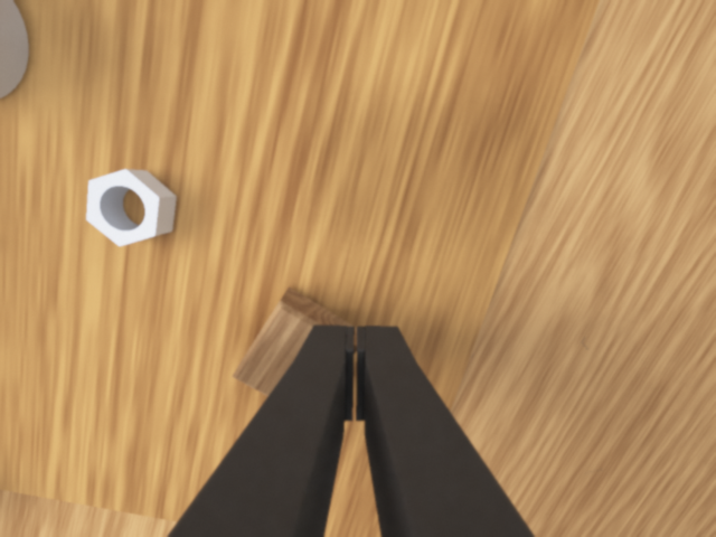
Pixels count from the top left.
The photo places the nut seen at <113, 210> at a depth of 103 mm.
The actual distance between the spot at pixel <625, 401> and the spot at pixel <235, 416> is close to 145 mm.
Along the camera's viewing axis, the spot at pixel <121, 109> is 101 mm out.
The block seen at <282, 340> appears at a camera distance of 101 mm.
